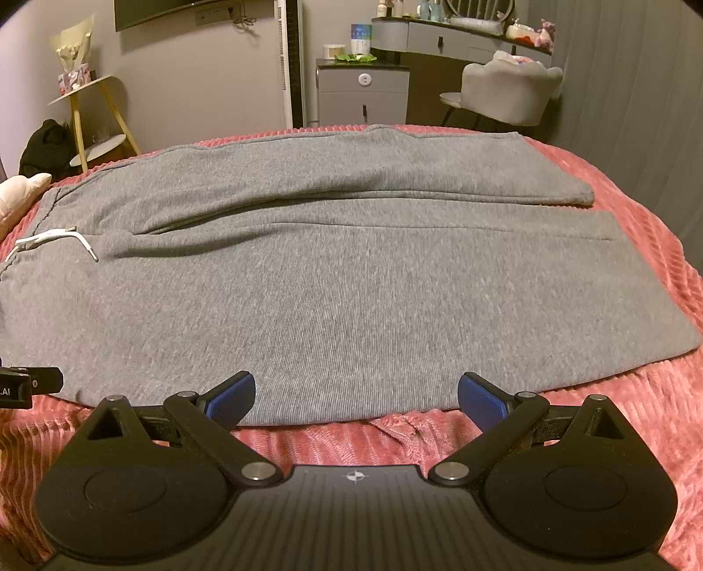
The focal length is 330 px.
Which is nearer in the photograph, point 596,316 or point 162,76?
point 596,316

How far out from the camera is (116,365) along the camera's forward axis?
0.203 m

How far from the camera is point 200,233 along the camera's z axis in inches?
11.22

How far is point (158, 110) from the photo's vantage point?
1466 millimetres

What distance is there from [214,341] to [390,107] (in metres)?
1.539

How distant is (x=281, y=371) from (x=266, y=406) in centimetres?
2.6

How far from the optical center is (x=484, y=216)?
332 mm

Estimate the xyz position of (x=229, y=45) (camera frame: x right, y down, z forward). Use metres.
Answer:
(-0.716, -1.427, 1.315)

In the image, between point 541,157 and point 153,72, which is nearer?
point 541,157

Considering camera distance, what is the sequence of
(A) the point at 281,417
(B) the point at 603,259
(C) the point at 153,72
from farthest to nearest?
(C) the point at 153,72
(B) the point at 603,259
(A) the point at 281,417

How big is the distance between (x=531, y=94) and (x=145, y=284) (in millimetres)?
1585

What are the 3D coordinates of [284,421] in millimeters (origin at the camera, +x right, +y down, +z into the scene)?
(-43, 68, 180)

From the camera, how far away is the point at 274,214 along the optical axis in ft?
1.021

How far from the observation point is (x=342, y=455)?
173 mm

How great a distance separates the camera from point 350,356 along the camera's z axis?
0.212 metres

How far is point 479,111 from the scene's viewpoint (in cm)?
127.2

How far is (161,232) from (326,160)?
0.229m

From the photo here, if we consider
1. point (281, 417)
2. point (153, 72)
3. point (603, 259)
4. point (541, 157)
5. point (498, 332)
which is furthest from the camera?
point (153, 72)

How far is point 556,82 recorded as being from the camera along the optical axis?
106.2 centimetres

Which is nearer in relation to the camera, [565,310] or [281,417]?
[281,417]

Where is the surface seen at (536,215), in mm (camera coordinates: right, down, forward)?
(216, -108, 352)

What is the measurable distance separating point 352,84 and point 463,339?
1493mm

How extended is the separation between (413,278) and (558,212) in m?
0.259
